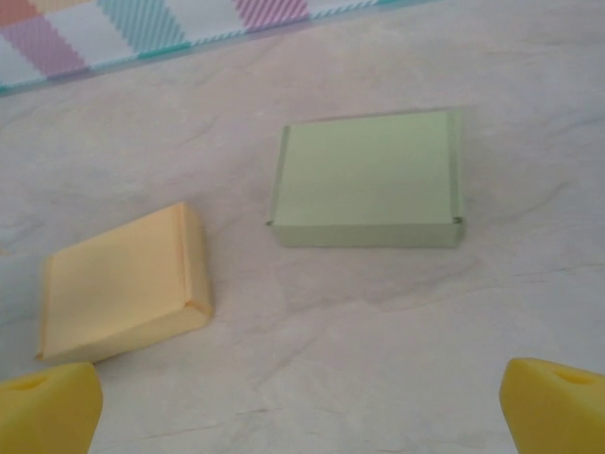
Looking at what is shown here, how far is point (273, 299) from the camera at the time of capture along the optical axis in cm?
34.4

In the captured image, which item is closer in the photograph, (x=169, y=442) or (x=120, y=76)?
(x=169, y=442)

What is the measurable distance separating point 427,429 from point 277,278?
0.532 ft

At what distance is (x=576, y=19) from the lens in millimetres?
383

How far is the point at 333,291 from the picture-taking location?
1.089 feet

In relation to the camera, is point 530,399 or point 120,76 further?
point 120,76

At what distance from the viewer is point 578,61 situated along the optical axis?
1.190ft

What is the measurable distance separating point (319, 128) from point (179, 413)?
26.8 centimetres

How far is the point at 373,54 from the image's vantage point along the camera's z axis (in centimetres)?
43.5

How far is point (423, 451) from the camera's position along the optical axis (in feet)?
0.873

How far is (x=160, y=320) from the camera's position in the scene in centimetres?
32.5

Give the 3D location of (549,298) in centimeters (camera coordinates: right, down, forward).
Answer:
(17.5, 5.0, 28.6)

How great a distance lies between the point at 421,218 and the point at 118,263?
0.264 metres

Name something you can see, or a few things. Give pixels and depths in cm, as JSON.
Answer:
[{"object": "table", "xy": [400, 321], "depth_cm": 30.7}]

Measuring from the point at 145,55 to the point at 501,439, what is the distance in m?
0.609

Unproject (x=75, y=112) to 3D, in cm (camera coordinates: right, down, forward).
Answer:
(-31.5, -15.8, 54.6)

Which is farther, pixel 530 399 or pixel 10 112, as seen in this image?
pixel 10 112

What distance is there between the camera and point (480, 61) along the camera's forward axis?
393mm
